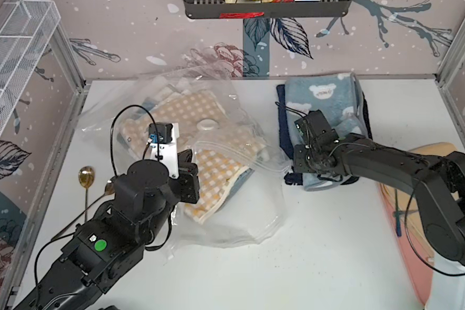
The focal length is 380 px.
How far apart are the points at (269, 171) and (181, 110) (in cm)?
33.6
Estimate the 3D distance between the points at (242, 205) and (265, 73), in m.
0.491
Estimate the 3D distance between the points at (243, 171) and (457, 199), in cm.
50.0
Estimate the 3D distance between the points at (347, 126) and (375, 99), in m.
0.245
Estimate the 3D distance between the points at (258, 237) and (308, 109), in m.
0.383
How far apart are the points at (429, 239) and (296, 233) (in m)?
0.398
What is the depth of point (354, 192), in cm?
97.1
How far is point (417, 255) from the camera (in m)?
0.475
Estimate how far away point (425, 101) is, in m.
1.167
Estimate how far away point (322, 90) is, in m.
1.122
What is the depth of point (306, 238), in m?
0.904
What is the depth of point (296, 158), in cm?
90.1
